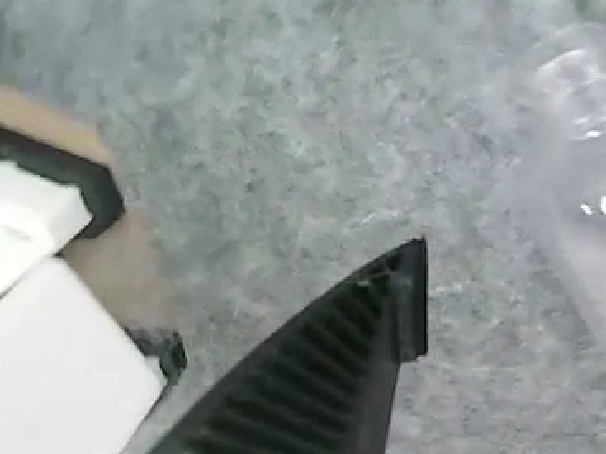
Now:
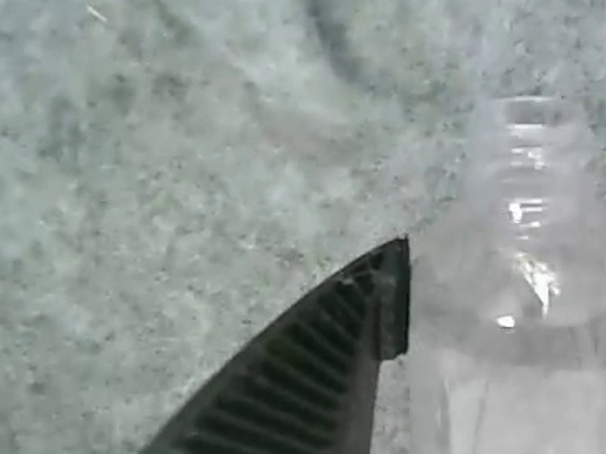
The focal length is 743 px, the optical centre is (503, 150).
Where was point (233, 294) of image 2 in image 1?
[426, 157]
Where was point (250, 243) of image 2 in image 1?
[452, 121]
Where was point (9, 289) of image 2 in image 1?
[256, 106]
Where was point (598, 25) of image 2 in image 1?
out of view
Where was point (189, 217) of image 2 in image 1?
[413, 87]
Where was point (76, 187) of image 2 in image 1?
[336, 41]
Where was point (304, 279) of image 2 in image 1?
[485, 162]
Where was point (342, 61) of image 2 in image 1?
out of view
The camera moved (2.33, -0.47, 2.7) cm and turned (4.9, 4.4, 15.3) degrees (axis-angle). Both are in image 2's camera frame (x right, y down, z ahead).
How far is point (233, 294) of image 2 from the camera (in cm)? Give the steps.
Same point in image 1: (426, 157)
Lens distortion: small
With the camera's turn undone = (426, 157) rotated by (-4.9, -4.4, -15.3) degrees = (381, 249)
Parallax in x = 381 - 233 = 148 px
Pixels from centre = 381 - 503 = -122 px
Depth = (focal length × move right - pixels from centre × move ahead) / parallax = (743 × 2.33 - (-122) × 2.7) / 148 = (1731.19 - (-329.4)) / 148 = 2060.59 / 148 = 13.9 cm
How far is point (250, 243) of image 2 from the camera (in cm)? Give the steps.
Same point in image 1: (452, 121)
Lens distortion: small
With the camera's turn undone = (452, 121) rotated by (-4.9, -4.4, -15.3) degrees = (397, 206)
Parallax in x = 397 - 250 = 147 px
Pixels from centre = 397 - 503 = -106 px
Depth = (focal length × move right - pixels from centre × move ahead) / parallax = (743 × 2.33 - (-106) × 2.7) / 147 = (1731.19 - (-286.2)) / 147 = 2017.39 / 147 = 13.7 cm
